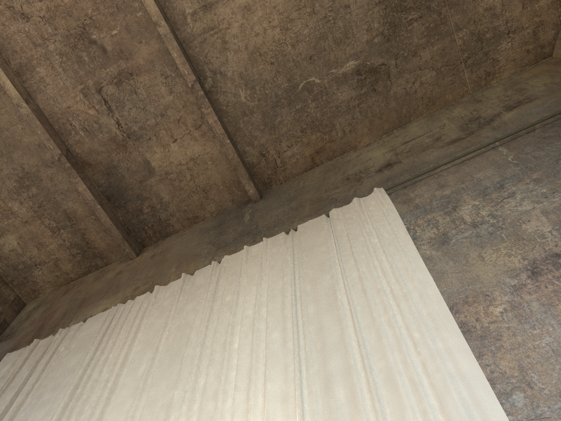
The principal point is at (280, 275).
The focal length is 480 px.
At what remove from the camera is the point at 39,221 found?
1099 cm

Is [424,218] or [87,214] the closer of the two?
[424,218]

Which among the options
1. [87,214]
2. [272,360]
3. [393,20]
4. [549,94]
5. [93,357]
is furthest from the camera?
[87,214]

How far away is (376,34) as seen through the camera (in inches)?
357

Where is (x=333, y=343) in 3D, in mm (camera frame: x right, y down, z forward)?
(557, 706, 5018)

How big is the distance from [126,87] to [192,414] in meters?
7.11

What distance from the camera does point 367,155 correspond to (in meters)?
9.51

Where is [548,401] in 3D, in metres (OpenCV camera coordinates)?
(1.99, 0.94, 3.58)

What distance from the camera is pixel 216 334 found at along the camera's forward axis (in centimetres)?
622

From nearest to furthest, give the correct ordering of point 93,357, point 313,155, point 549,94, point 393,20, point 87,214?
point 93,357 < point 549,94 < point 393,20 < point 313,155 < point 87,214

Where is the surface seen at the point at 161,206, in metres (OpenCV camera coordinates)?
(-2.66, -1.55, 10.80)

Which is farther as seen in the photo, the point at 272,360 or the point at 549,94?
the point at 549,94

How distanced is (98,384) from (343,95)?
7.00 meters

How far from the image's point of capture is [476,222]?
590 cm

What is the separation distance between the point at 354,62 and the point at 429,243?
5.00 m

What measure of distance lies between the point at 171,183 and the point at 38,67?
10.9 feet

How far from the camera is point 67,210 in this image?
1085 centimetres

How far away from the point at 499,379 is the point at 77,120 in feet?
30.6

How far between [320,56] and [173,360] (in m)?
6.48

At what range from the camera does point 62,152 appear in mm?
9871

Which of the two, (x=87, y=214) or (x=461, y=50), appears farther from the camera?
(x=87, y=214)

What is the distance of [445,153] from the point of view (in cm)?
793

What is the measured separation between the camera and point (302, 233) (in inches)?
298
